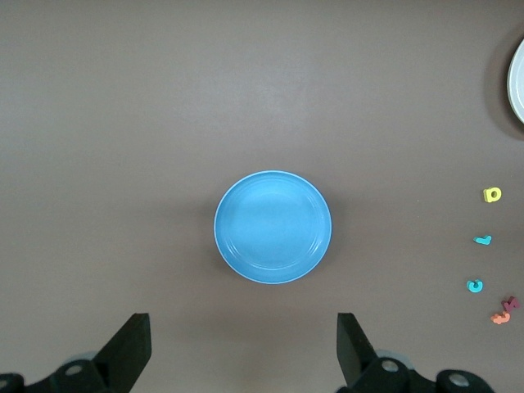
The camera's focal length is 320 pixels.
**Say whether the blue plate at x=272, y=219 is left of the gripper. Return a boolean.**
False

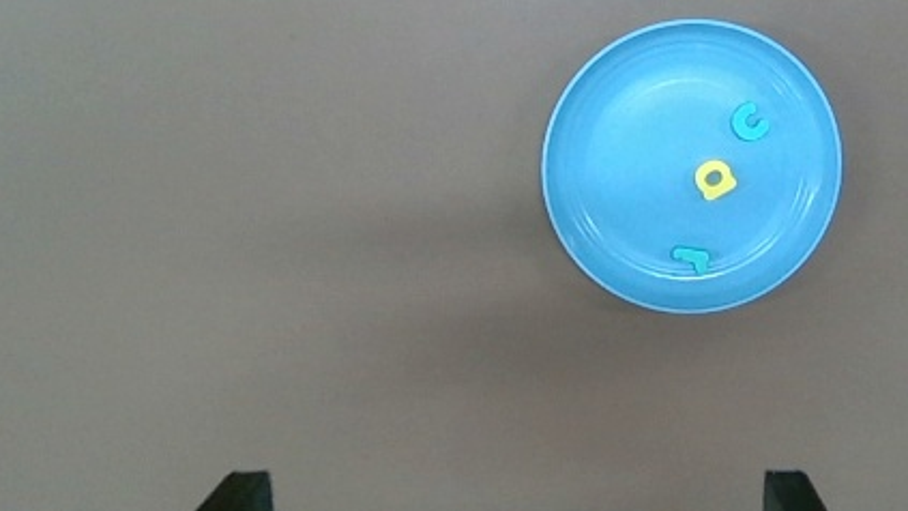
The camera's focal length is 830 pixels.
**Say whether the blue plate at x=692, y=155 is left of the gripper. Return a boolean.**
False

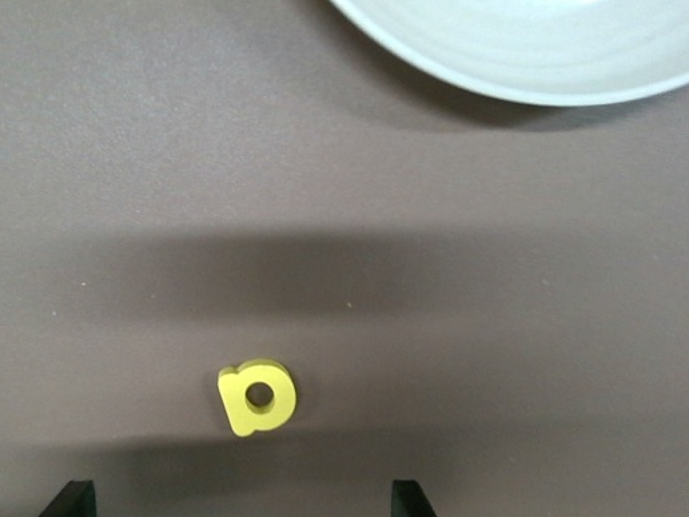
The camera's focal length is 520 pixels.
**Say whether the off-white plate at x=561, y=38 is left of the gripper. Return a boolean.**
False

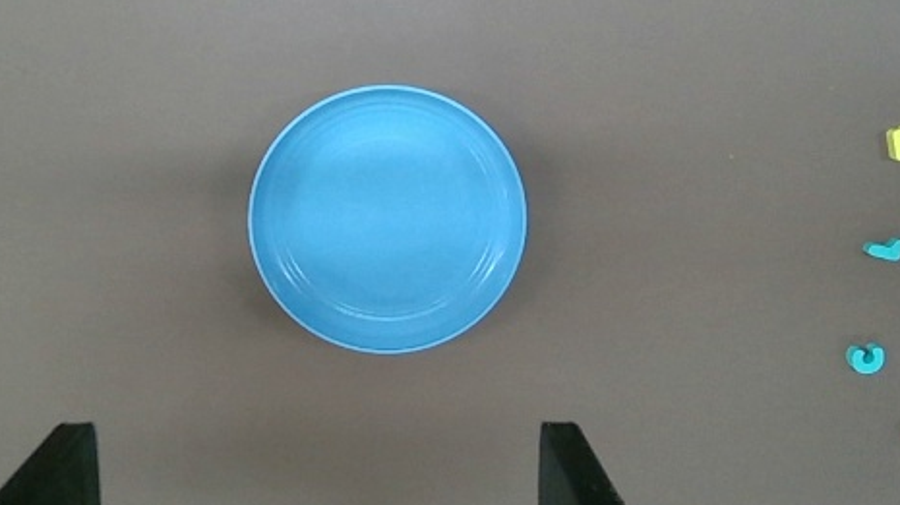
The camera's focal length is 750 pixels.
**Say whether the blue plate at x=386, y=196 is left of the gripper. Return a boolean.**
False

